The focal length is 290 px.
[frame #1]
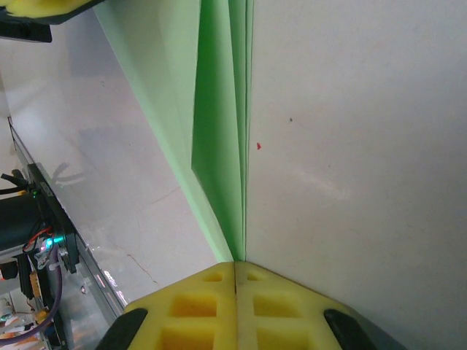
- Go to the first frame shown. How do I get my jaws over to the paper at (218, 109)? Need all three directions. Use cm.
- 0.5 cm to the left, 5.2 cm up, 1.5 cm forward.
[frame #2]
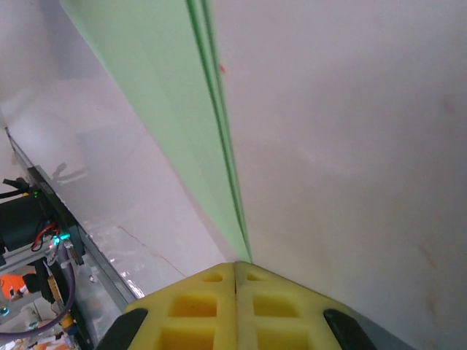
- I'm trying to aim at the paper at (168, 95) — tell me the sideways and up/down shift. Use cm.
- 2.2 cm to the left, 5.4 cm up.
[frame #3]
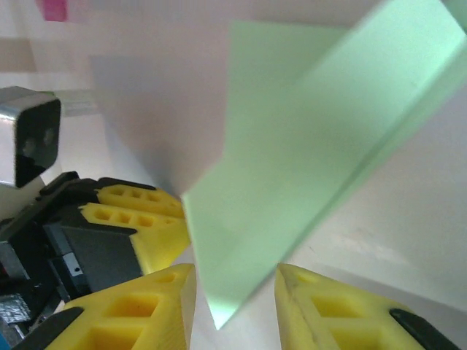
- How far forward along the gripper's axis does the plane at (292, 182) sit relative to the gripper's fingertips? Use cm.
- ~3.9 cm.
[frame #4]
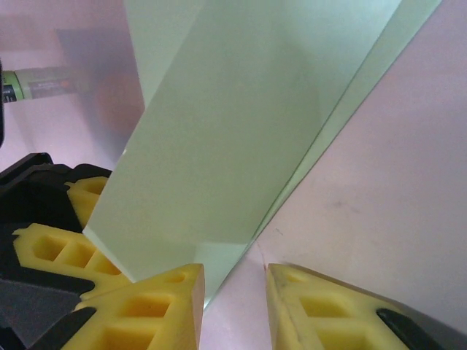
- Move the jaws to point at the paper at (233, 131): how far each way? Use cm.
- 0.1 cm to the left, 4.6 cm up.
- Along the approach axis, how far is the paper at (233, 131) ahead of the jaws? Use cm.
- ~1.1 cm.
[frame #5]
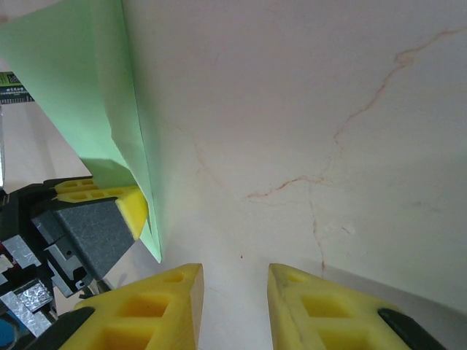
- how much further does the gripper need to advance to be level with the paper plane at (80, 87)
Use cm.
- ~11.4 cm.
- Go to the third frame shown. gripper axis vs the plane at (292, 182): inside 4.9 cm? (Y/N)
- Y.
